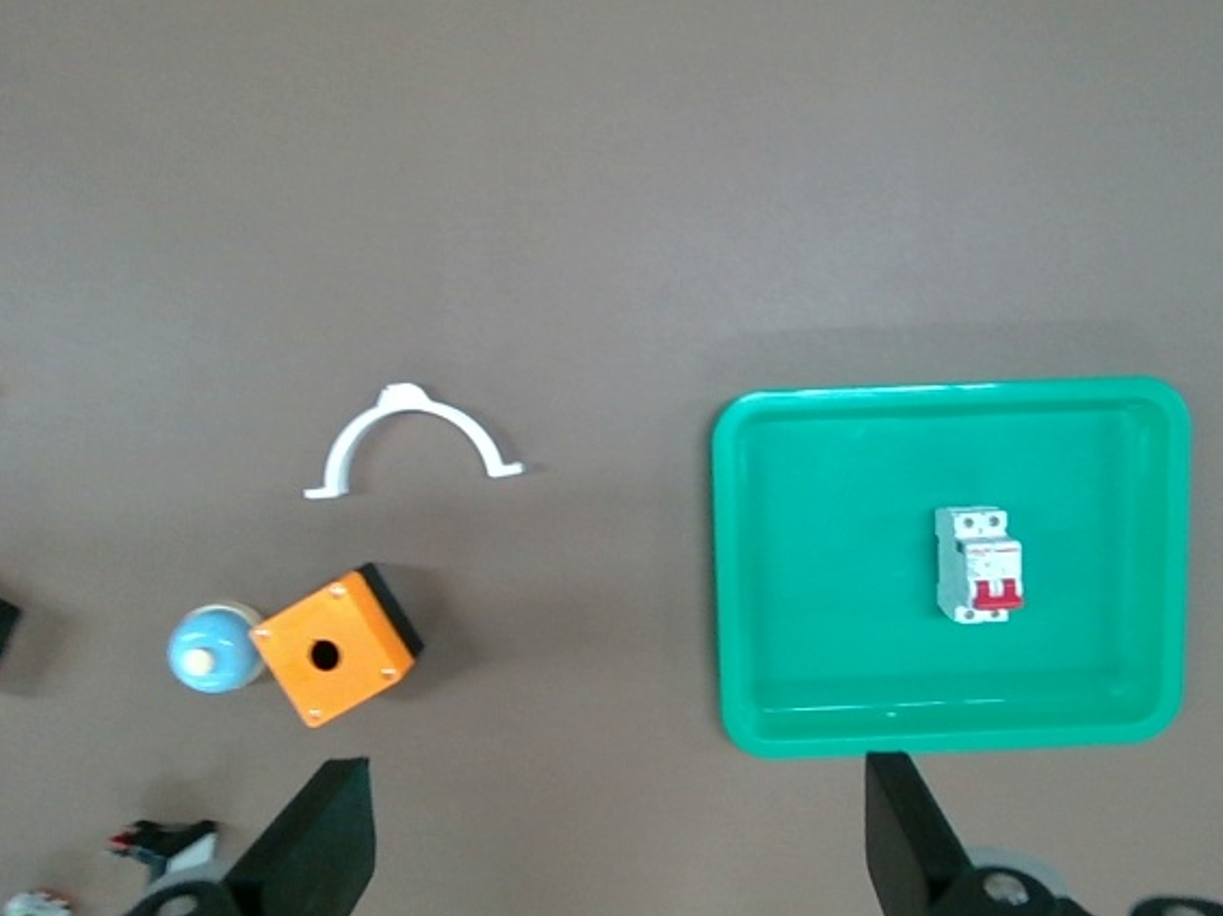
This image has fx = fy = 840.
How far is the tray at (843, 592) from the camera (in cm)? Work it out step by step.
True size ~ 33.0 cm
Opposite edges: (715, 578), (1187, 557)
Apparent size = sqrt((1187 - 715)**2 + (578 - 557)**2) = 472 px
Distance from the camera = focal length * true size / apparent size = 840 * 33.0 / 472 = 58.7 cm
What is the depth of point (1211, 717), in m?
0.628
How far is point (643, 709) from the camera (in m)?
0.625
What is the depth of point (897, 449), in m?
0.605
